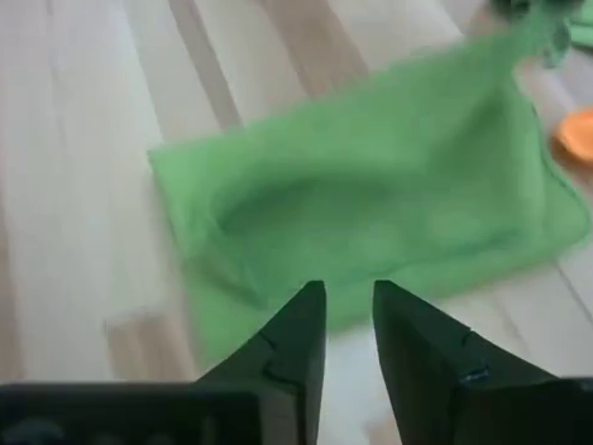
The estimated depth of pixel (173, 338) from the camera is 17.2 centimeters.
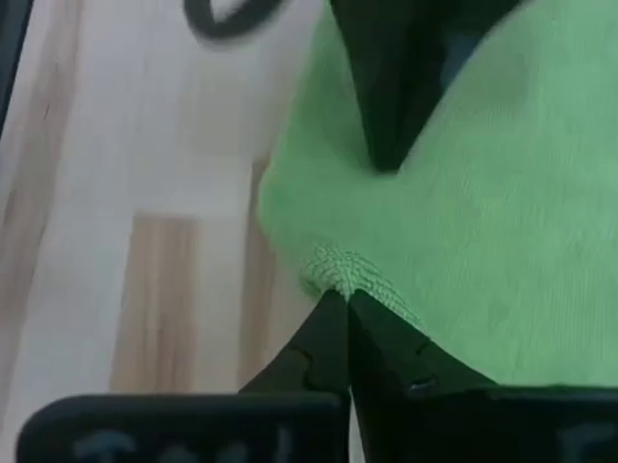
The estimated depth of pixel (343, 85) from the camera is 17.3 centimeters.
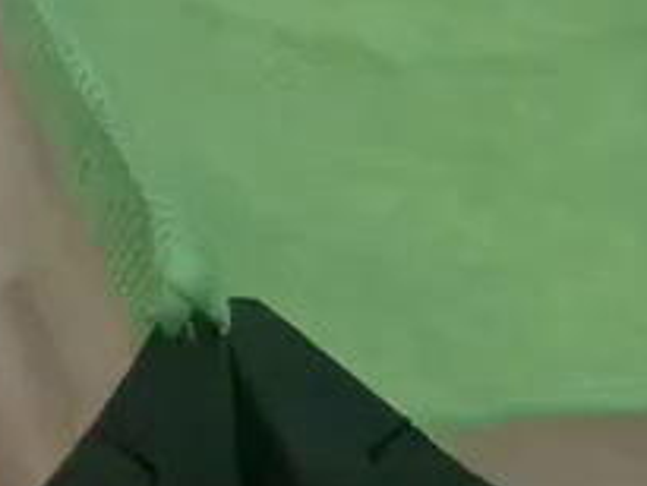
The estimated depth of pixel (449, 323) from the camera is 33.3 centimeters.
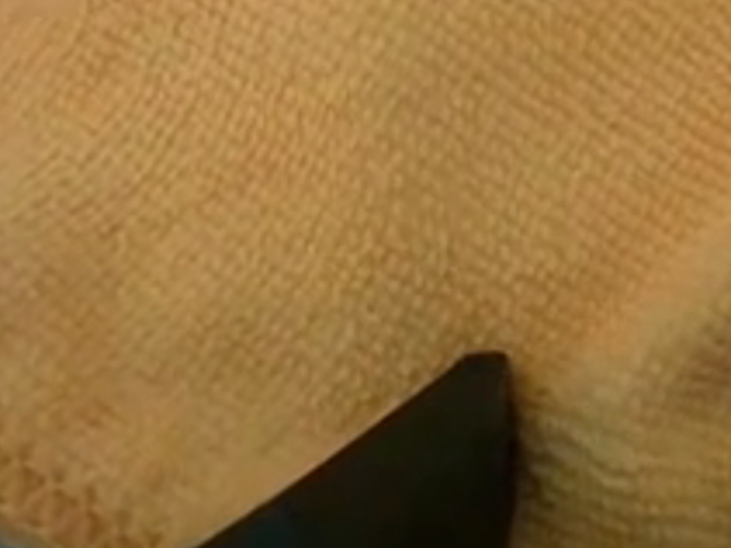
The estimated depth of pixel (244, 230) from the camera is 11.4 centimeters.
